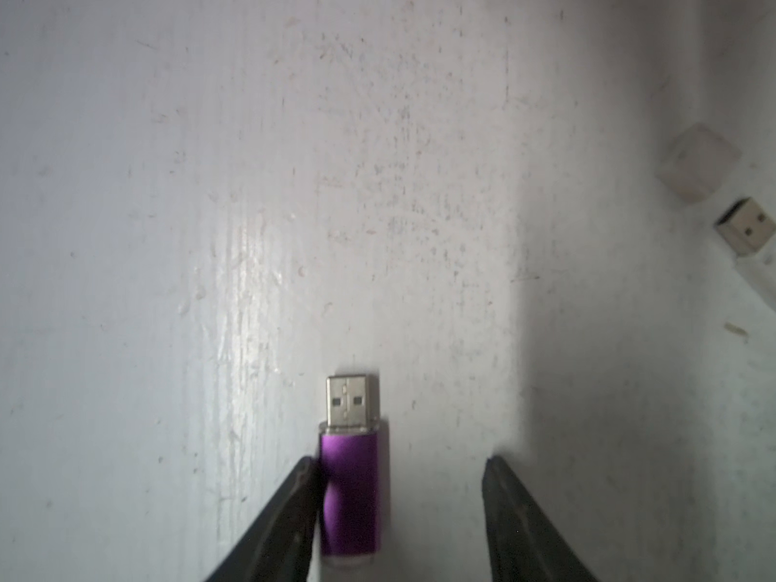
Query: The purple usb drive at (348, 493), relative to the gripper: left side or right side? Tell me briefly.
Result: My answer: left.
